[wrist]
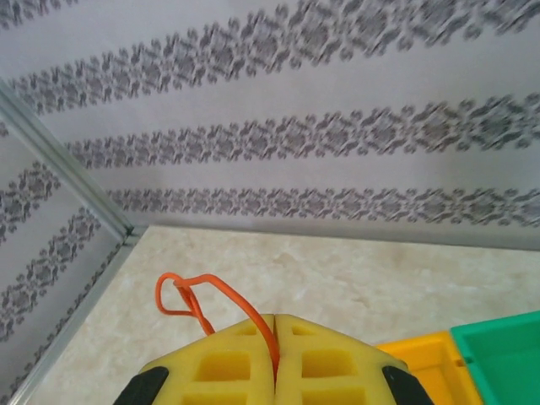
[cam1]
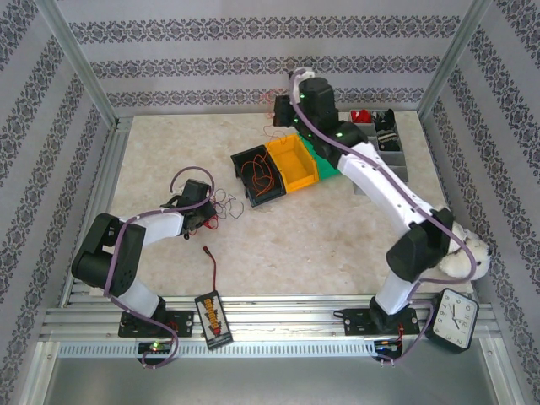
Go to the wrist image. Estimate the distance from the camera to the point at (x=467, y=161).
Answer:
16.1 inches.
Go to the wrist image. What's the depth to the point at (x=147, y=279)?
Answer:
26.0 inches.
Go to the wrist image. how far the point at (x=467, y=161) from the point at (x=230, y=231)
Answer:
17.3 inches.
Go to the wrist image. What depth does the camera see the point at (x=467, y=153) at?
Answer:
15.8 inches.
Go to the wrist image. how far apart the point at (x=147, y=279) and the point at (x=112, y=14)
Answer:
18.1 inches.
